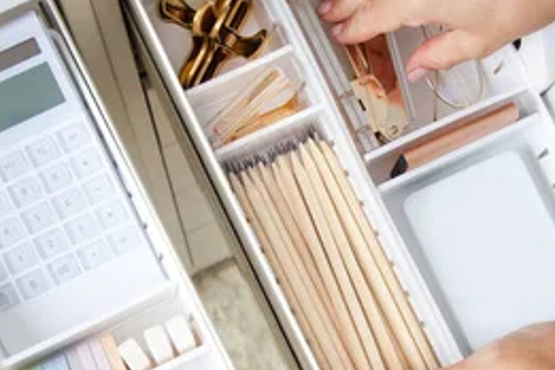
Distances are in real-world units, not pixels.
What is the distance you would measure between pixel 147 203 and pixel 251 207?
0.08 meters

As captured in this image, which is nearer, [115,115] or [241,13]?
[241,13]

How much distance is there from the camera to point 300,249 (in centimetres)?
75

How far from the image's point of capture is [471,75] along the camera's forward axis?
33.2 inches

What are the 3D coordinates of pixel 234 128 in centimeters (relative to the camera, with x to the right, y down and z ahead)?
(-3, -4, 79)

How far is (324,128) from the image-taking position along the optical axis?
0.79 m

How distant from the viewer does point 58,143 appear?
744mm

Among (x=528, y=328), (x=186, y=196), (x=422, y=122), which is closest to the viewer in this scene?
(x=528, y=328)

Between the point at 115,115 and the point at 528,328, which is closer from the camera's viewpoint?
the point at 528,328

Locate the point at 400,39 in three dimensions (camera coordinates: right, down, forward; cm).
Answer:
(9, -11, 85)

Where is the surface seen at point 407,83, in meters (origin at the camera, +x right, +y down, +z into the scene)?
(0.10, -0.08, 0.84)

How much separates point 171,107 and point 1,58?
13 centimetres

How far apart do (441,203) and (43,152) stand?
0.28 meters

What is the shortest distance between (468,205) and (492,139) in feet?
0.16

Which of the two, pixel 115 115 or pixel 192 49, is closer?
pixel 192 49

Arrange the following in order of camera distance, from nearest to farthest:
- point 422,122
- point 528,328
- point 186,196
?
point 528,328 → point 422,122 → point 186,196

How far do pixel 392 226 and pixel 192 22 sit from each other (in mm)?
208

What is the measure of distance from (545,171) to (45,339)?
14.6 inches

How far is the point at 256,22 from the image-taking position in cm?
83

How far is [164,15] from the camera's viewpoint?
80cm

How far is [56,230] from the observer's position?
2.44 ft

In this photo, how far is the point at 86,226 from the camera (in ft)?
2.45

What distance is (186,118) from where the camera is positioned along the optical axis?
2.41ft
